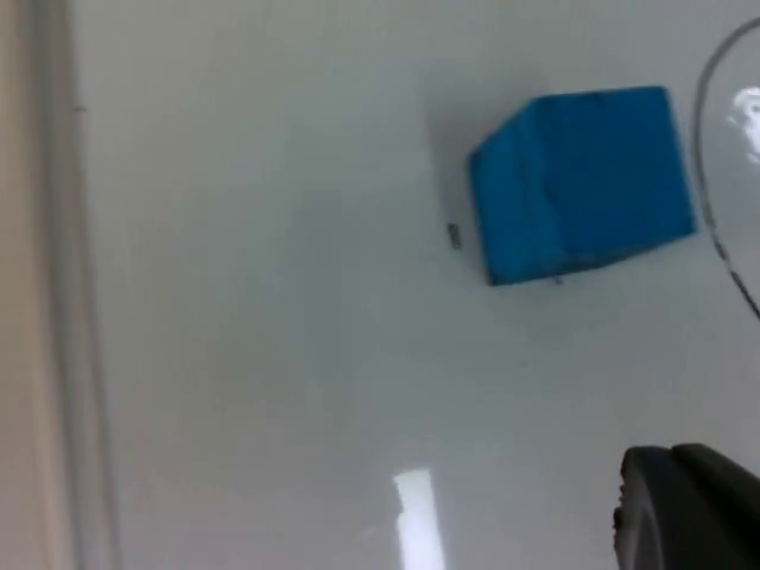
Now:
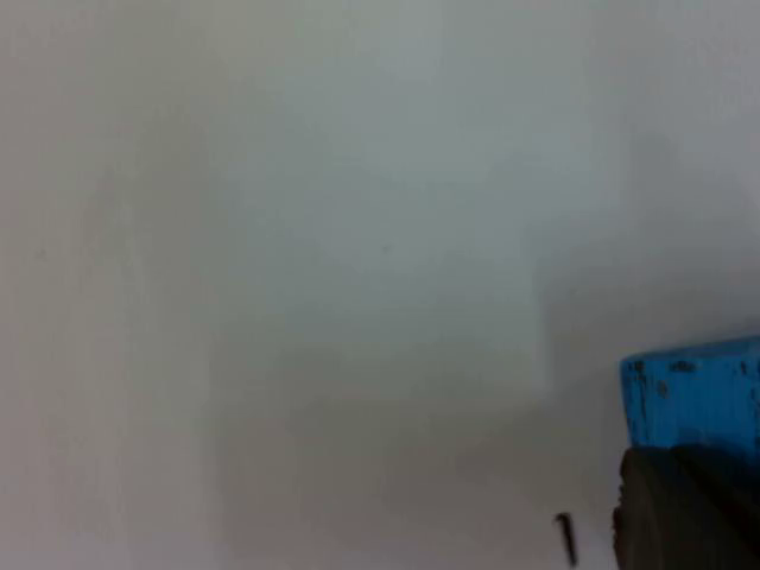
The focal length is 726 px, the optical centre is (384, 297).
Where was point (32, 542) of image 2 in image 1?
[158, 223]
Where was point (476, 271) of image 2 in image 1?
[393, 110]
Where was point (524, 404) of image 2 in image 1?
[419, 181]
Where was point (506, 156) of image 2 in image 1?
[408, 51]
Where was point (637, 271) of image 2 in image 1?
[482, 117]
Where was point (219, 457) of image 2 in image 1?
[254, 191]
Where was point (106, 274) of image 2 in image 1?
[195, 93]
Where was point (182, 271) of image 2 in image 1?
[234, 95]
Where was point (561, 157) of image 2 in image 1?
[439, 54]
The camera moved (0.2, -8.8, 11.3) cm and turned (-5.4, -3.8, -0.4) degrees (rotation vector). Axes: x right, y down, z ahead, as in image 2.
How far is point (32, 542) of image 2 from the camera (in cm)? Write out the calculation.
Same point in image 1: (158, 223)
Lens distortion: small
Corrected for the turn = (158, 223) rotated by (5.4, 3.8, 0.4) degrees = (208, 154)
Shift in y = 154 - 542 = -388 px
Pixels from centre = 154 - 297 = -143 px
Depth = (focal length × move down - pixels from centre × move ahead) / shift = (726 × (-8.8) - (-143) × 11.3) / (-388) = (-6388.8 - (-1615.9)) / (-388) = -4772.9 / (-388) = 12.3 cm
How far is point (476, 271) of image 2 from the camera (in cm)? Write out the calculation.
Same point in image 1: (393, 110)
Lens distortion: small
Corrected for the turn = (393, 110) rotated by (5.4, 3.8, 0.4) degrees = (444, 34)
Shift in y = 34 - 271 = -237 px
Pixels from centre = 34 - 297 = -263 px
Depth = (focal length × move down - pixels from centre × move ahead) / shift = (726 × (-8.8) - (-263) × 11.3) / (-237) = (-6388.8 - (-2971.9)) / (-237) = -3416.9 / (-237) = 14.4 cm
